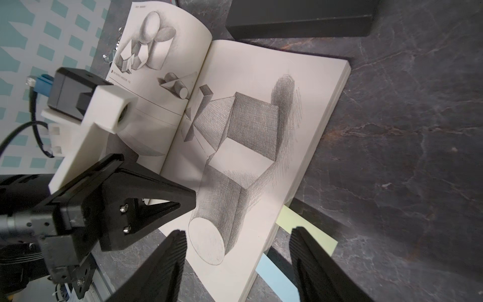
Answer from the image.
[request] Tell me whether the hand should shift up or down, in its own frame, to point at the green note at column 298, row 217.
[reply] down
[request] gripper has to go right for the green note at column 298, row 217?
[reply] yes
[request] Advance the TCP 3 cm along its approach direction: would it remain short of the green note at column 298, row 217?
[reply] yes
